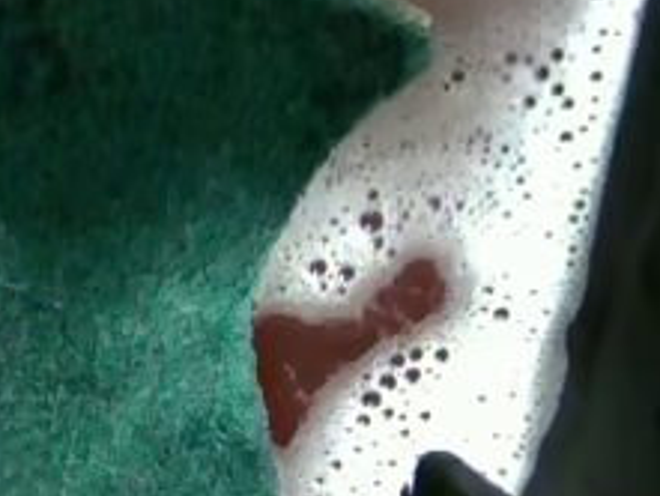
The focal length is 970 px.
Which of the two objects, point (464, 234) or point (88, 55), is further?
point (464, 234)

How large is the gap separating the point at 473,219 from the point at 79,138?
0.213 feet

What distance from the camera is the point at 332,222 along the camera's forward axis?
144 millimetres

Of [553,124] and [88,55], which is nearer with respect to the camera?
[88,55]

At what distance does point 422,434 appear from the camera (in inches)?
6.17

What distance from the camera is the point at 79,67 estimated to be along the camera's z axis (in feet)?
0.346

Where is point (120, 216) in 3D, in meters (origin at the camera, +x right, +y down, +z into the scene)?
(-0.025, -0.004, 0.112)

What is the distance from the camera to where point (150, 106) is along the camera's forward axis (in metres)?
0.109

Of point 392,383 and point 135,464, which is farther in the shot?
point 392,383

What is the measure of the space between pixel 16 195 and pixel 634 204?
0.088m

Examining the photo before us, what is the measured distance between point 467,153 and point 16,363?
72 millimetres

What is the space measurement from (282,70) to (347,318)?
0.156 ft

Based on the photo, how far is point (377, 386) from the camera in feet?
0.501

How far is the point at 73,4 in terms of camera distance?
10.4cm

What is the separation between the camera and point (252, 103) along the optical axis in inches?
4.47

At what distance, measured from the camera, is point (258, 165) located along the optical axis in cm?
11.7

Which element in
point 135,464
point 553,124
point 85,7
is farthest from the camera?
point 553,124

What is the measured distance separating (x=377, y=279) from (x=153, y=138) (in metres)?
0.049

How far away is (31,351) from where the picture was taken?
0.375 feet

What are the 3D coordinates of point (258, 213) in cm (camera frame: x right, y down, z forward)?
(-0.9, -0.4, 11.9)

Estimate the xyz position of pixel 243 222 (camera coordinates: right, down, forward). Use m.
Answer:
(-0.011, -0.003, 0.119)

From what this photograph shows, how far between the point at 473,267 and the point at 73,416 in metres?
0.064

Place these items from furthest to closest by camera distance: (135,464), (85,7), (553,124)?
(553,124) → (135,464) → (85,7)
